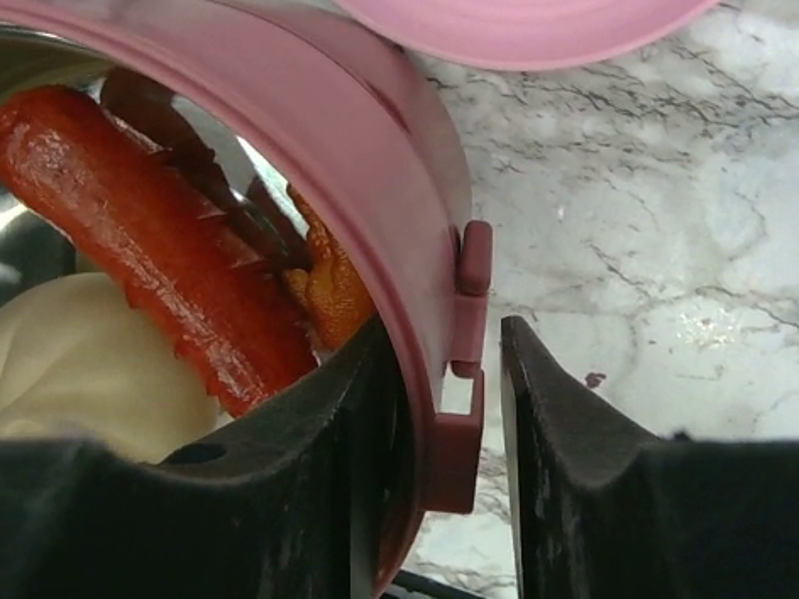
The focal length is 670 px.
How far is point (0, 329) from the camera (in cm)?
14.6
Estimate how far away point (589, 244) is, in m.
0.271
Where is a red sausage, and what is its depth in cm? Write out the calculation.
Position in the image: (92, 176)
Endpoints: (115, 279), (201, 195)
Apparent size = √((201 − 115)² + (279 − 195)²) = 120 px
Physical size ≈ 2.5 cm
Distance = focal length × physical size / apparent size = 670 × 2.5 / 120 = 14.0 cm
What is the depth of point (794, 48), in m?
0.241
